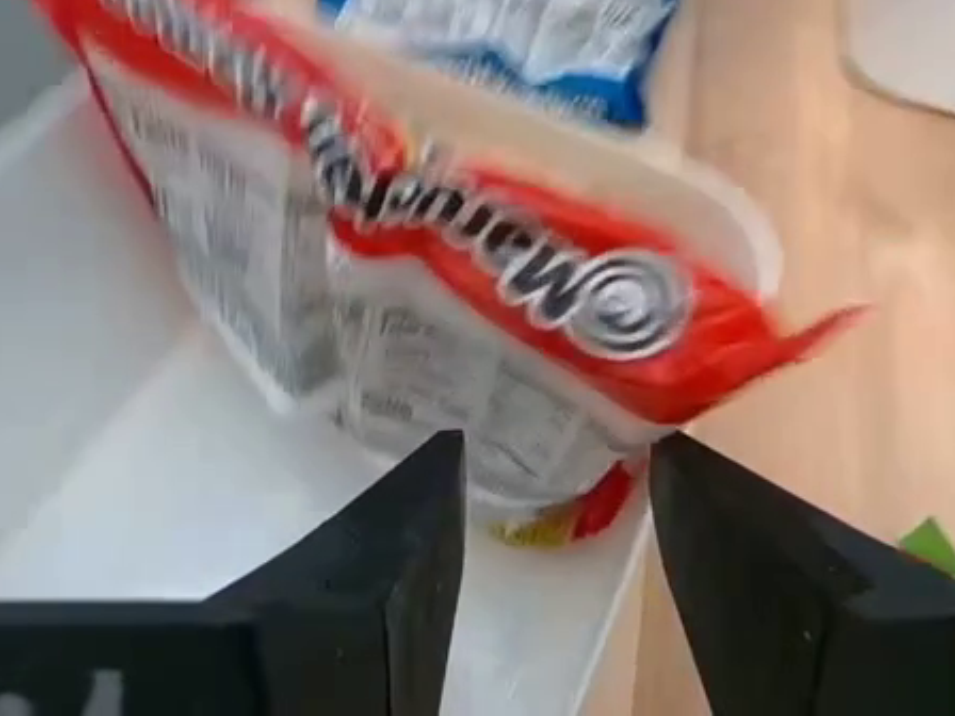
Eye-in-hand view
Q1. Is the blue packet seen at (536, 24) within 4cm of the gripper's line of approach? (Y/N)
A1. N

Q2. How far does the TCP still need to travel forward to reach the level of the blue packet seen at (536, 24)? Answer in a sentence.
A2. The forward offset of the blue packet seen at (536, 24) from the gripper's fingertips along the gripper's axis is 18.3cm.

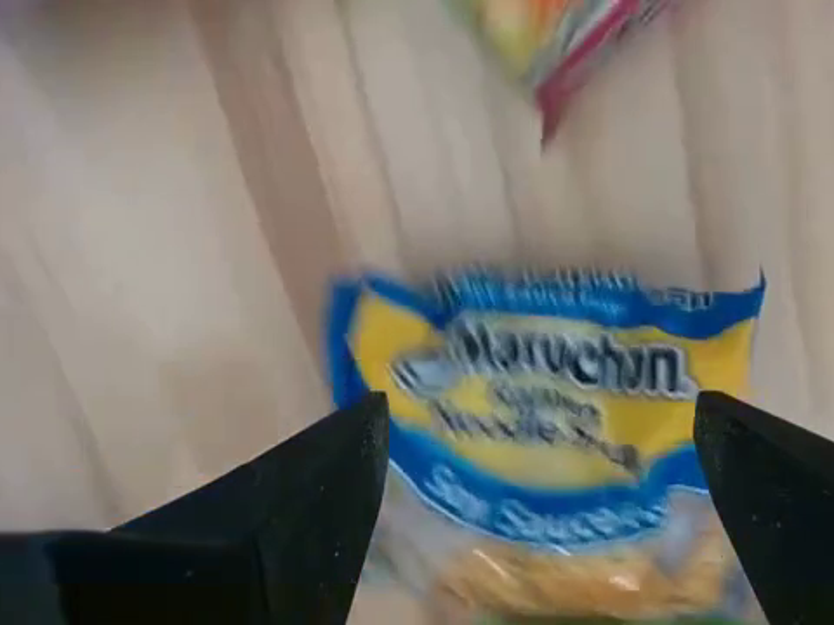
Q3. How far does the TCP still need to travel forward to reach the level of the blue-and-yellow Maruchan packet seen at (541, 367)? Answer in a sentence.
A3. The forward offset of the blue-and-yellow Maruchan packet seen at (541, 367) from the gripper's fingertips along the gripper's axis is 6.7cm.

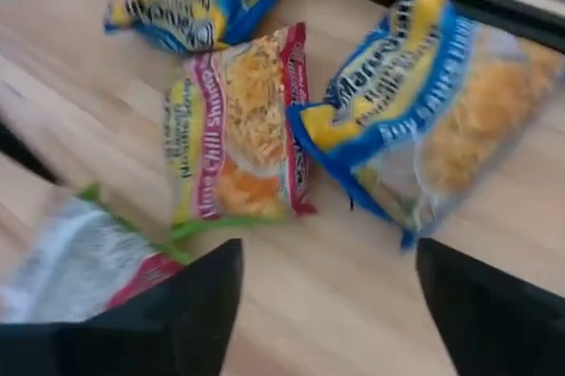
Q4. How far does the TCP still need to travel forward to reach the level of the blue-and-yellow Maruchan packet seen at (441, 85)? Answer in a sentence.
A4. The forward offset of the blue-and-yellow Maruchan packet seen at (441, 85) from the gripper's fingertips along the gripper's axis is 9.7cm.

